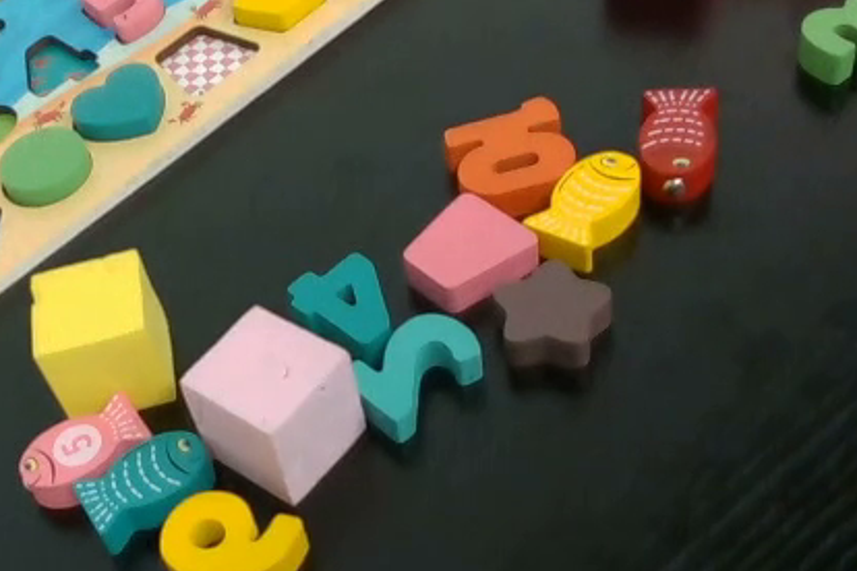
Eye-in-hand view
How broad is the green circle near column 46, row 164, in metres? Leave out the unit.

0.036

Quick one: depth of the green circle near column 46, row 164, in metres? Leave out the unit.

0.486

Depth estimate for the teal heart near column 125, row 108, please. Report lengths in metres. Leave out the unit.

0.490

